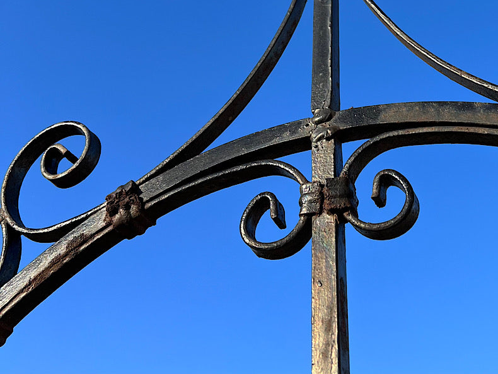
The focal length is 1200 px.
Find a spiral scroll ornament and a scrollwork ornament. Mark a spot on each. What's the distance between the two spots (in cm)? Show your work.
Spiral scroll ornament: pixel (276, 217), depth ~ 87.8 cm
Scrollwork ornament: pixel (381, 197), depth ~ 85.9 cm
Offset in the image plane ~ 7.8 cm
Depth offset = 87.8 - 85.9 = 1.9 cm
Straight-line distance = sqrt(offset in the image plane**2 + depth offset**2) = sqrt(7.8**2 + 1.9**2) = 8.0 cm
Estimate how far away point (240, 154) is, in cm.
92.7
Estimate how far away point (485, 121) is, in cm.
87.1
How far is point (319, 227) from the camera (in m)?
0.865
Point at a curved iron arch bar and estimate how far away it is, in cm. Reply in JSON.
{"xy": [275, 45], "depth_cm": 98.4}
